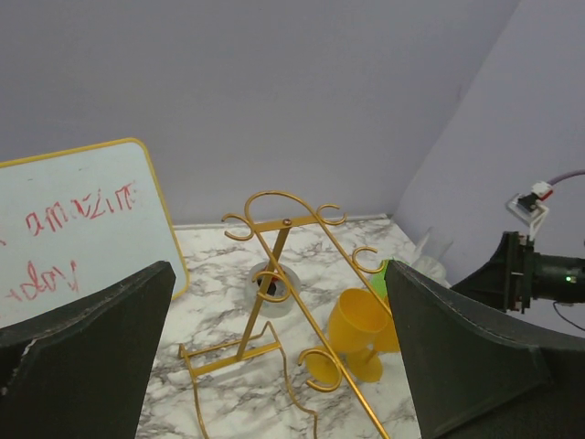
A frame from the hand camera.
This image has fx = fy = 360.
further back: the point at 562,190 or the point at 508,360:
The point at 562,190
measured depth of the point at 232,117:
0.690 meters
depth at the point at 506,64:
0.827 meters
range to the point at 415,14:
0.703 meters
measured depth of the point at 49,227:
0.479 meters
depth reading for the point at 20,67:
0.496 meters
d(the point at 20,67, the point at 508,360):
0.652 meters
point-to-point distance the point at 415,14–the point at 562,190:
0.481 meters
